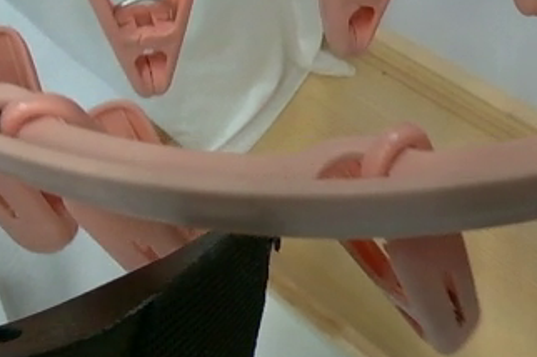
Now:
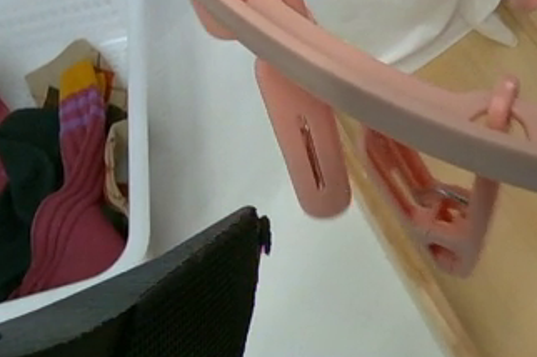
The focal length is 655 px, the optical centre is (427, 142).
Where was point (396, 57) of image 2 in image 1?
[239, 125]
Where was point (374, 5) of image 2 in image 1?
[202, 81]
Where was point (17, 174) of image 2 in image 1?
out of view
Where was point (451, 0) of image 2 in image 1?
[278, 53]
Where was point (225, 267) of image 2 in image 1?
on the gripper
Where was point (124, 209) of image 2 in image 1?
out of view
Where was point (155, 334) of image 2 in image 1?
on the gripper
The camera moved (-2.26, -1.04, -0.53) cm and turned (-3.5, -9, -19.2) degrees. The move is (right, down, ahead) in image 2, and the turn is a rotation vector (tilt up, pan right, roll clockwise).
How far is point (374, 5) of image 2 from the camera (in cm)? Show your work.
In image 1: (202, 81)
Lens distortion: small
With the camera's turn undone = (202, 81) rotated by (3.5, 9, 19.2) degrees = (346, -8)
Shift in x = 346 - 374 = -28 px
Pixels from centre = 346 - 427 = -81 px
Depth = (focal length * move right - pixels from centre * move ahead) / shift = (655 * (-2.26) - (-81) * (-0.53)) / (-28) = (-1480.3 - 42.93) / (-28) = -1523.23 / (-28) = 54.4 cm
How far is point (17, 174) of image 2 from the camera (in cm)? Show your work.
In image 1: out of view, so can't triangulate
Depth by eye: about 54.2 cm
